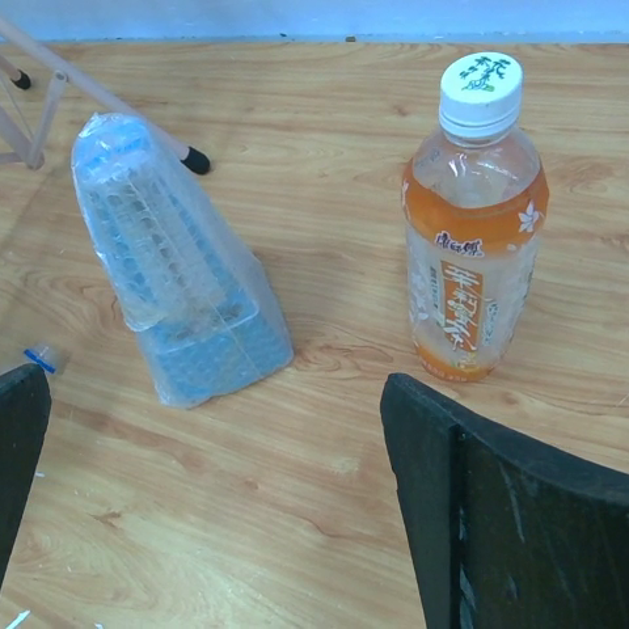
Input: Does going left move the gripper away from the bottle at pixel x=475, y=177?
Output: Yes
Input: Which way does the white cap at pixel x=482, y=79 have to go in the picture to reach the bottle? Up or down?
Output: down
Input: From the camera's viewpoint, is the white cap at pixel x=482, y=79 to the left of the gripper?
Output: No
